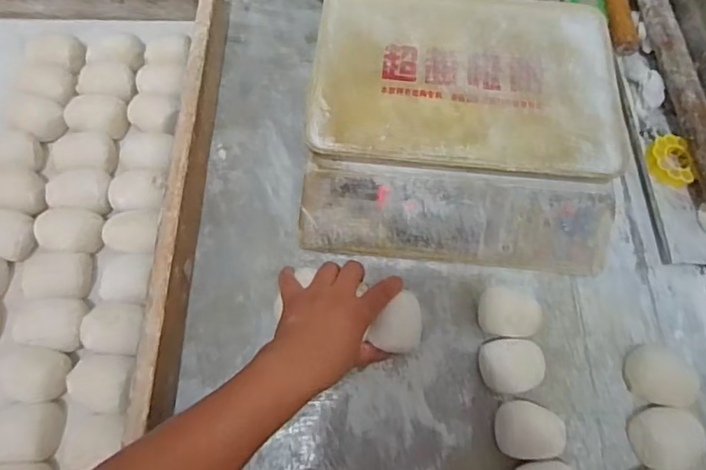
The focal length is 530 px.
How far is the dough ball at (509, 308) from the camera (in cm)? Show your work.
Edge pixels: (477, 312), (542, 312)
True span parallel to the image plane ≈ 6.6 cm
Span in pixels = 542 - 477 = 65 px
Distance = focal length * true span / span in pixels = 530 * 6.6 / 65 = 53.8 cm
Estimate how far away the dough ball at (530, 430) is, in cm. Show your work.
Edge pixels: (493, 430), (566, 430)
True span parallel to the image plane ≈ 6.8 cm
Span in pixels = 566 - 493 = 73 px
Distance = focal length * true span / span in pixels = 530 * 6.8 / 73 = 49.4 cm
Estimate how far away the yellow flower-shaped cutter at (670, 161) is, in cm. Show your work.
Edge pixels: (673, 134), (673, 188)
True span parallel to the image plane ≈ 6.6 cm
Span in pixels = 188 - 134 = 54 px
Distance = focal length * true span / span in pixels = 530 * 6.6 / 54 = 64.8 cm
